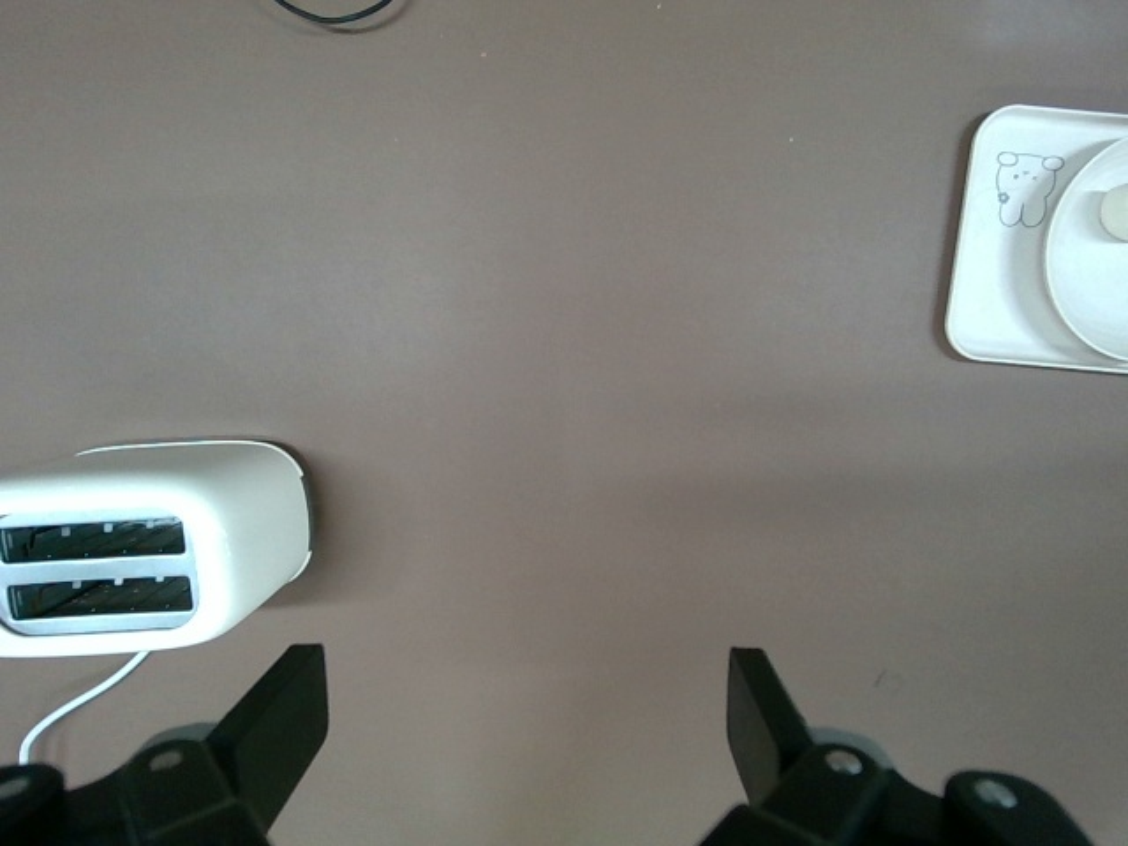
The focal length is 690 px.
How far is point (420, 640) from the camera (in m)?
0.647
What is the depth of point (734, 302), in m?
0.614
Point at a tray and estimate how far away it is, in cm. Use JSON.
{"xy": [998, 284], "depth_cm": 61.4}
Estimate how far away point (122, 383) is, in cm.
61.1
